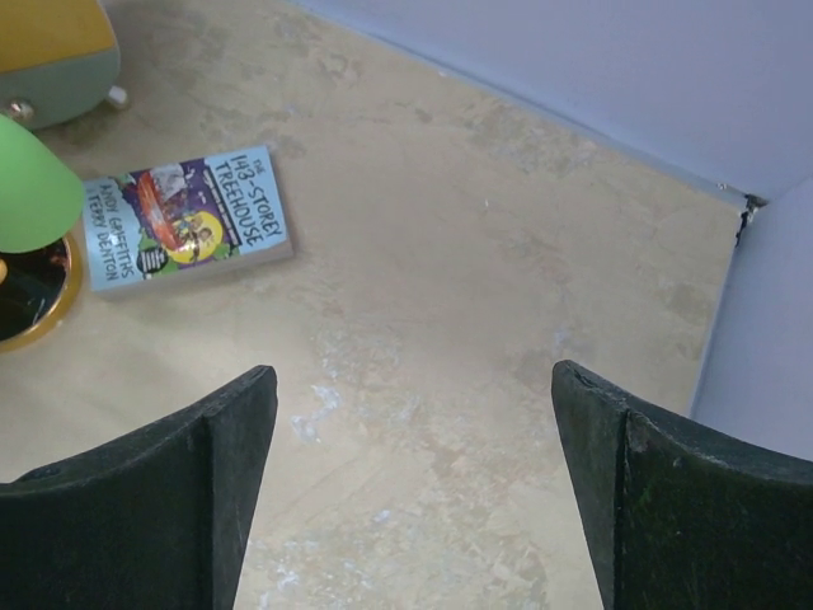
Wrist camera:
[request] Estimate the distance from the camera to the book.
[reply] 20.3 in
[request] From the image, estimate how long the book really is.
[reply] 7.8 in
